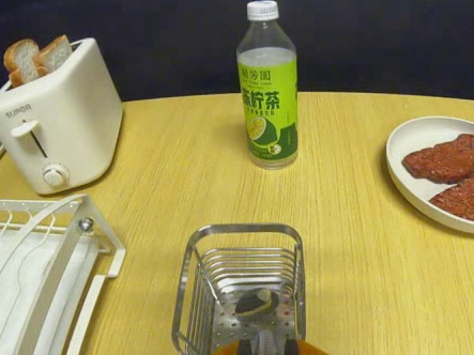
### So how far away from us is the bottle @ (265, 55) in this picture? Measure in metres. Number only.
0.307

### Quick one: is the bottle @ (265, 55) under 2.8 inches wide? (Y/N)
Y

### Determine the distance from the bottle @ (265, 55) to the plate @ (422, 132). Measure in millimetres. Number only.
238

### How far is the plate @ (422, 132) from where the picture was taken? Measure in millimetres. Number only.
421

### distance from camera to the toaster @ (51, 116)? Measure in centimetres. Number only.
31.9

